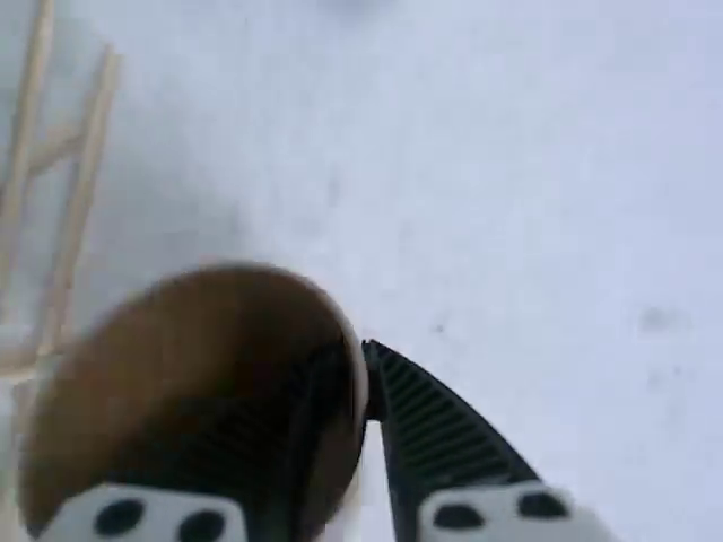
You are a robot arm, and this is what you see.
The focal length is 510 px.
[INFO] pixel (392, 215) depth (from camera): 19.1 centimeters
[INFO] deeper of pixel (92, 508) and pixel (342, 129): Pixel (342, 129)
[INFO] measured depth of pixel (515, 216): 20.2 centimeters
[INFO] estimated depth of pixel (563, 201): 20.6 centimeters
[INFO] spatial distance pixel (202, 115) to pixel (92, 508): 13.3 centimeters
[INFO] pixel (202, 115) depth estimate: 17.2 centimeters
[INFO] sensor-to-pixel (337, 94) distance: 18.1 centimeters
